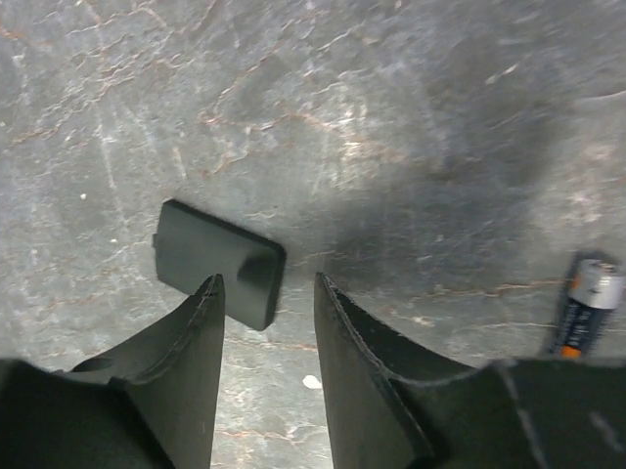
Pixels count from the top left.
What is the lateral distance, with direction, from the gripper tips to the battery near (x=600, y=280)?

Maybe 8.7cm to the right.

